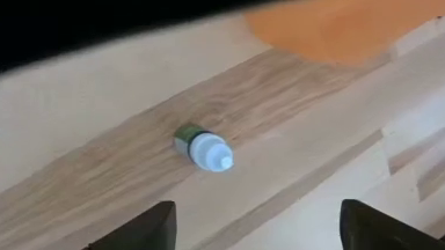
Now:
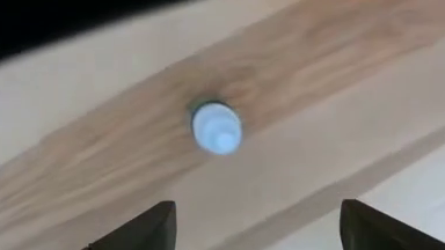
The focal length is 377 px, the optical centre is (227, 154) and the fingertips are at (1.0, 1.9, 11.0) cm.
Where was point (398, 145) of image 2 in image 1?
[323, 160]
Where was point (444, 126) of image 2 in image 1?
[352, 146]
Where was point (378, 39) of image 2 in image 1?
[309, 84]
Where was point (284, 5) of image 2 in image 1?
[246, 58]
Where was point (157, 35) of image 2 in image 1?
[148, 77]
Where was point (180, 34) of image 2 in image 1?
[168, 77]
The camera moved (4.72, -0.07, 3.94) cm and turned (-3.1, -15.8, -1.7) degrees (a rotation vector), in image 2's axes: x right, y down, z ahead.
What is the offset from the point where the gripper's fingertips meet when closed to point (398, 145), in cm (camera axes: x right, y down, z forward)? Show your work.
Match in image 1: (323, 160)
Lens distortion: small
With the camera's turn undone = (323, 160) rotated by (3.1, 15.8, 1.7) degrees = (446, 144)
Disparity in x = 446 - 398 = 48 px
Pixels from centre = 446 - 227 = 219 px
Depth = (focal length * move right - pixels from centre * move ahead) / disparity = (377 * 4.72 - 219 * 3.94) / 48 = (1779.44 - 862.86) / 48 = 916.58 / 48 = 19.1 cm
Right of the camera = (x - centre x) * depth / focal length = (398 - 227) * 19.1 / 377 = 8.7 cm
Down from the camera = (y - centre y) * depth / focal length = (145 - 154) * 19.1 / 377 = -0.5 cm
From the fingertips = (right, down, depth) - fingertips = (8.7, -0.5, 19.1) - (1.0, 1.9, 11.0) = (7.7, -2.4, 8.1) cm
Is that point where the fingertips would close? no
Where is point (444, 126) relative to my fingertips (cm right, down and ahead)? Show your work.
Match in image 1: (352, 146)
Lens distortion: small
With the camera's turn undone = (352, 146) rotated by (3.1, 15.8, 1.7) degrees = (484, 129)
Disparity in x = 484 - 444 = 40 px
Pixels from centre = 484 - 227 = 257 px
Depth = (focal length * move right - pixels from centre * move ahead) / disparity = (377 * 4.72 - 257 * 3.94) / 40 = (1779.44 - 1012.58) / 40 = 766.86 / 40 = 19.2 cm
Right of the camera: about 11.2 cm
Down from the camera: about -1.4 cm
From the fingertips = (right, down, depth) - fingertips = (11.2, -1.4, 19.2) - (1.0, 1.9, 11.0) = (10.2, -3.3, 8.2) cm
Is that point where the fingertips would close? no
